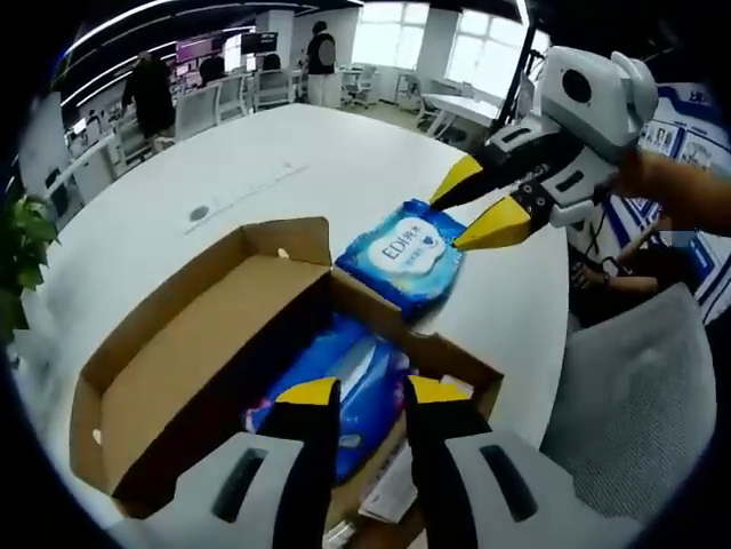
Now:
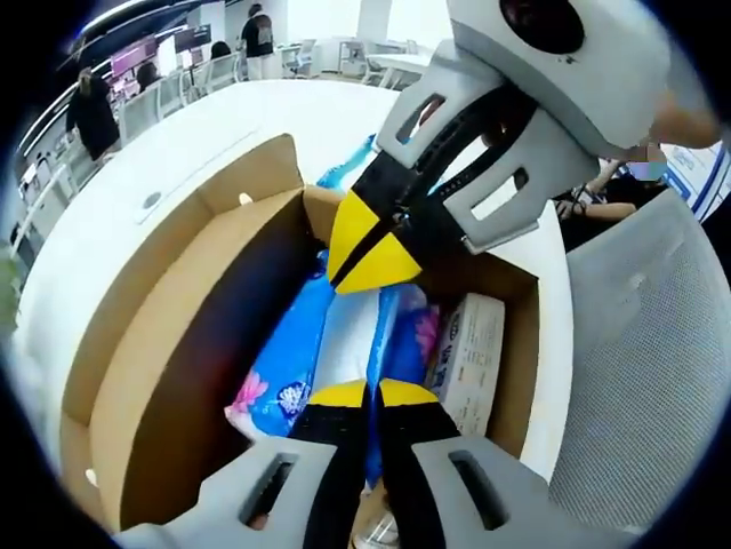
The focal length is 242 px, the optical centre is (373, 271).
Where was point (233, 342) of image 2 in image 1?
[257, 373]
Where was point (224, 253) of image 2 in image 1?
[261, 309]
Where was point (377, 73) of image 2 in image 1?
[431, 113]
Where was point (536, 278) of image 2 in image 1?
[501, 375]
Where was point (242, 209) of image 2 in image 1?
[279, 263]
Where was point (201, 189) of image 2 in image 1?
[246, 229]
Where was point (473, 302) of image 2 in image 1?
[446, 383]
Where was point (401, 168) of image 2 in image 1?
moved
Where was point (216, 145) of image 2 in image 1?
[265, 175]
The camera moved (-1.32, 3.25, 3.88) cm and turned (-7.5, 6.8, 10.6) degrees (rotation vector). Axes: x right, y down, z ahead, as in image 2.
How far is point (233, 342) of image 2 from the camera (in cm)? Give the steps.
In image 1: (257, 373)
Lens distortion: too large to triangulate
Depth ≈ 11.2 cm
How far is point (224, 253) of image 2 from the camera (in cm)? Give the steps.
In image 1: (261, 309)
Lens distortion: too large to triangulate
Depth ≈ 11.2 cm
